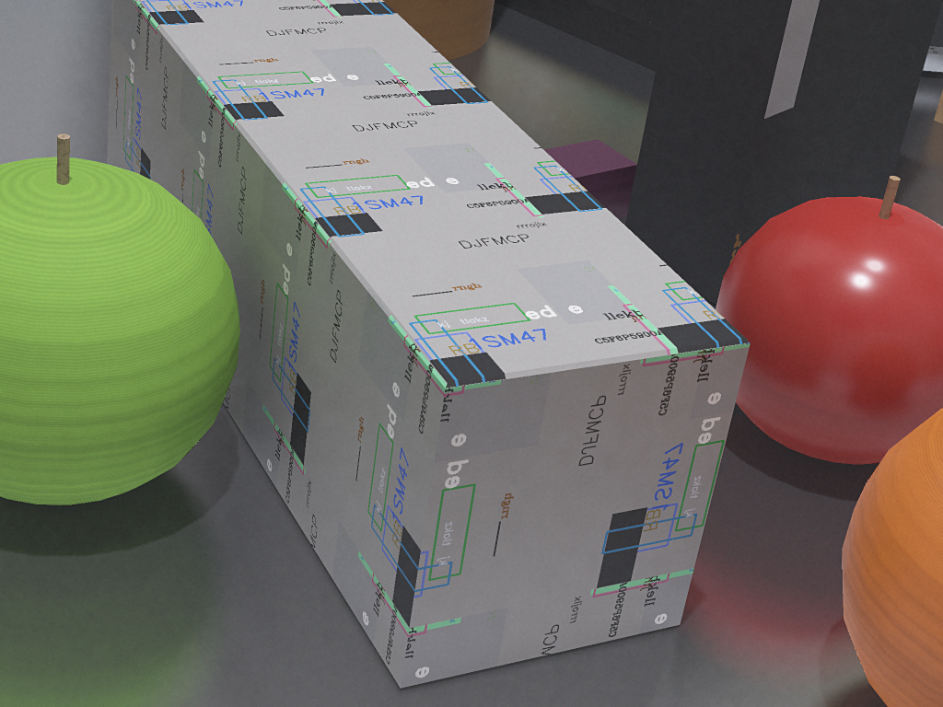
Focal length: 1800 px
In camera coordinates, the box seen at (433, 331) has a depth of 330 mm.
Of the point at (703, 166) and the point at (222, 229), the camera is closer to the point at (222, 229).
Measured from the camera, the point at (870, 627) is 338 mm away.
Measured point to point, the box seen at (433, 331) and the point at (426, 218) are 45 mm apart.
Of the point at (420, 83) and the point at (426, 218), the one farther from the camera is the point at (420, 83).
